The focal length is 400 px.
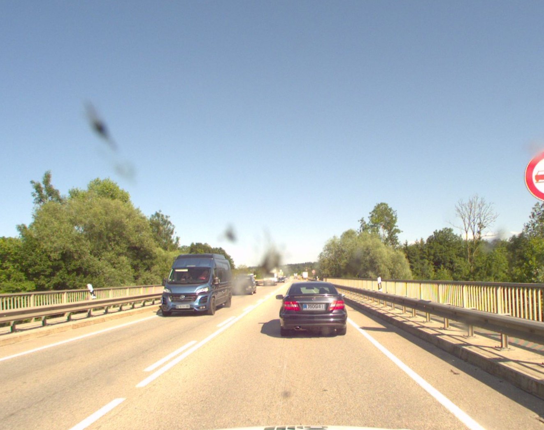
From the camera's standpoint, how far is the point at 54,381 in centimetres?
596

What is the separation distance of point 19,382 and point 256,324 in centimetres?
740

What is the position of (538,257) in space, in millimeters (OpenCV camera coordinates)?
(19091, 3032, 27553)

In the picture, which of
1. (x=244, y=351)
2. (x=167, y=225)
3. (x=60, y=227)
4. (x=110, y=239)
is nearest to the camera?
(x=244, y=351)

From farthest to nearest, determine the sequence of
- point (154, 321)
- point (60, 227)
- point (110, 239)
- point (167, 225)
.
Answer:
point (167, 225), point (110, 239), point (60, 227), point (154, 321)

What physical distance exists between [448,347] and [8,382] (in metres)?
7.55

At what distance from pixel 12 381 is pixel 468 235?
81.9 metres

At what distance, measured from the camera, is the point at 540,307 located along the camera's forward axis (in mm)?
7247

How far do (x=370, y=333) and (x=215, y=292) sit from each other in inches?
332

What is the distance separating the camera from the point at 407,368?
235 inches

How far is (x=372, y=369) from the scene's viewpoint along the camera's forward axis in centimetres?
605

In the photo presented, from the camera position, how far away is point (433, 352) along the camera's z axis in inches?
283

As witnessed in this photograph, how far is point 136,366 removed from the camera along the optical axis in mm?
6824

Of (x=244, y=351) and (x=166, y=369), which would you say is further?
(x=244, y=351)

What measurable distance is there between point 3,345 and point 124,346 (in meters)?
3.15

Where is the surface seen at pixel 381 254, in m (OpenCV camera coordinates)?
(15.42, 5.63, 55.18)

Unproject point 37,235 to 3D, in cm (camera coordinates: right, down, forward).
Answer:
(-2293, 218, 4040)

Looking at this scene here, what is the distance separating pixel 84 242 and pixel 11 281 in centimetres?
714

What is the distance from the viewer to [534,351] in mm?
5977

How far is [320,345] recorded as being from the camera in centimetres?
846

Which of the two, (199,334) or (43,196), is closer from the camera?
(199,334)

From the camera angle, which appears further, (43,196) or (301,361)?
(43,196)

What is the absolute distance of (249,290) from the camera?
34.0 meters
